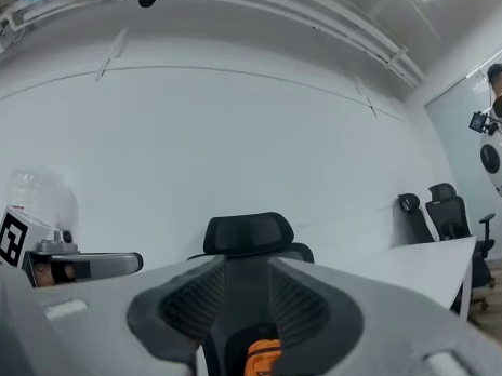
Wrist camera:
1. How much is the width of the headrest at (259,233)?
Looks like 16.5 cm.
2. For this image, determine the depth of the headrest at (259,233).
66.9 cm from the camera.
